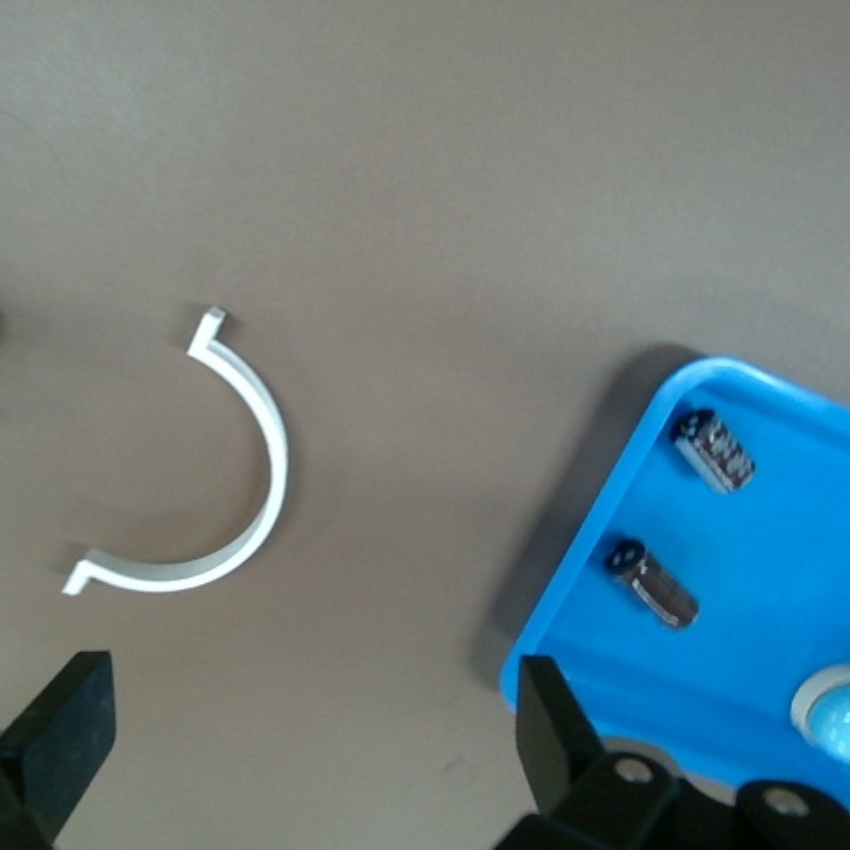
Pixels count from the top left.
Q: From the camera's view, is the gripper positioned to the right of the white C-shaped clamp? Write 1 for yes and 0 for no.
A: 1
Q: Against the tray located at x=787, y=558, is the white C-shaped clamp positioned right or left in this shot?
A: left
